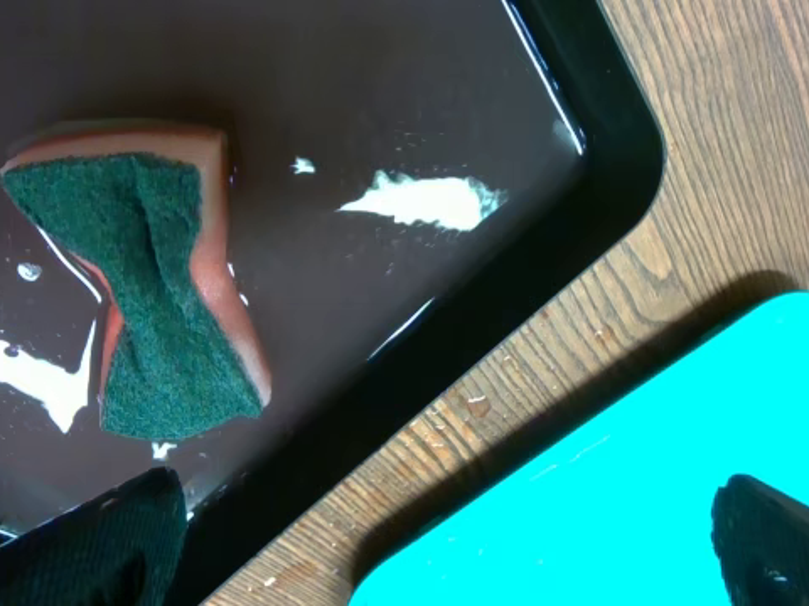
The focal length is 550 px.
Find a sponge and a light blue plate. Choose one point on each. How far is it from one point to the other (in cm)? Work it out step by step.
Sponge: pixel (120, 191), depth ~ 14.0 cm
Light blue plate: pixel (585, 532), depth ~ 31.7 cm
Gap across the image ~ 23.0 cm
Depth gap = 31.7 - 14.0 = 17.7 cm
Straight-line distance = sqrt(gap across the image**2 + depth gap**2) = sqrt(23.0**2 + 17.7**2) = 29.0 cm
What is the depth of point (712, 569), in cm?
38.5
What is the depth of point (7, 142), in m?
0.150
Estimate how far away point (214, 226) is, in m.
0.156
